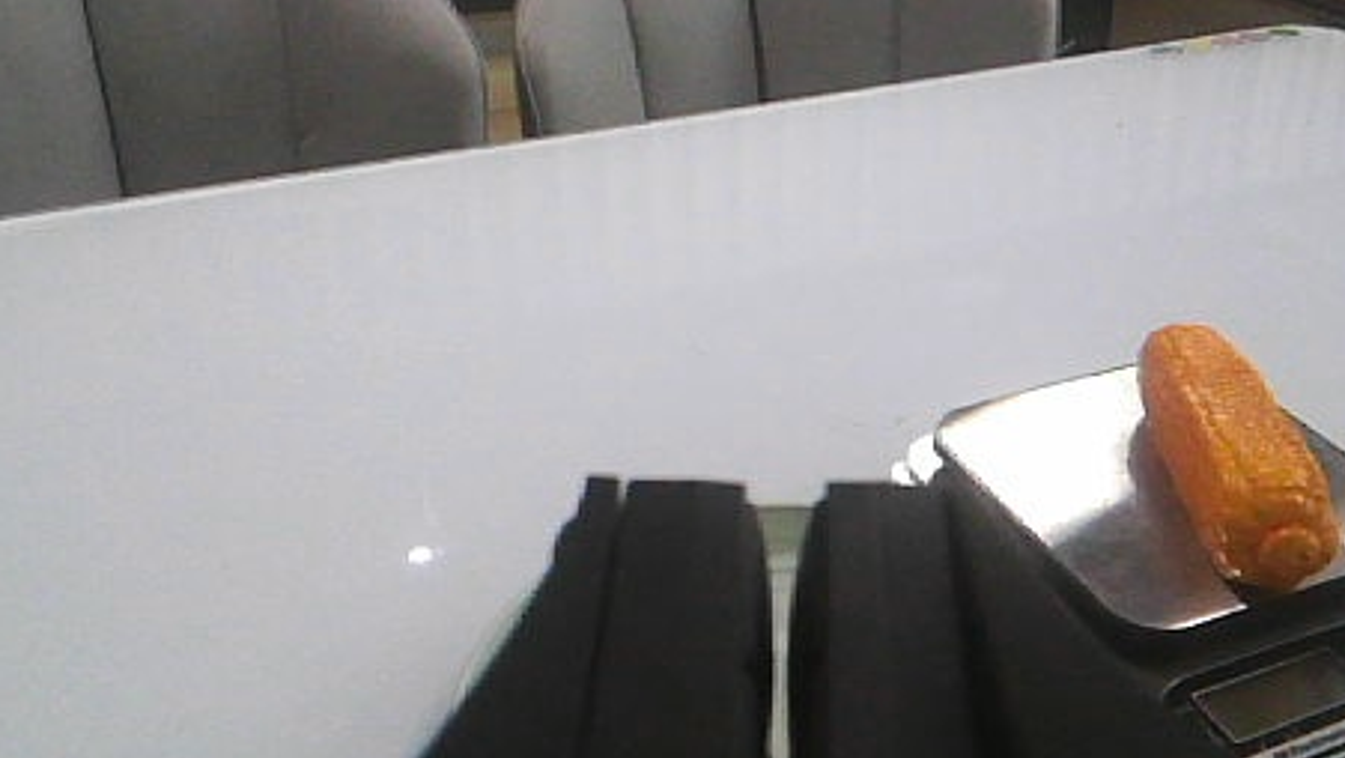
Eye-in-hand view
[request] Moving sideways at a steady speed, the plate near (1063,458) would exit the picture quickest by heading which way, left or right?
[reply] right
[request] Which side of the image is free of the plate near (1063,458), right or left?
[reply] left
